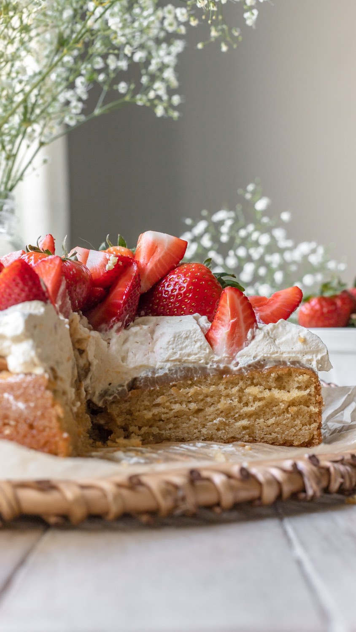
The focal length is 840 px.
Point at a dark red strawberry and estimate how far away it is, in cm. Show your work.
Pixel: (182, 293)
Endpoints: (139, 304), (219, 284)
Size in the image = √((219 - 139)² + (304 - 284)²) = 82 px
Physical size ≈ 3.2 cm
Distance = focal length × physical size / size in the image = 840 × 3.2 / 82 = 32.8 cm
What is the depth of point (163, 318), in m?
0.321
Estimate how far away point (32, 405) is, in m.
0.255
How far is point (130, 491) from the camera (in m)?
0.229
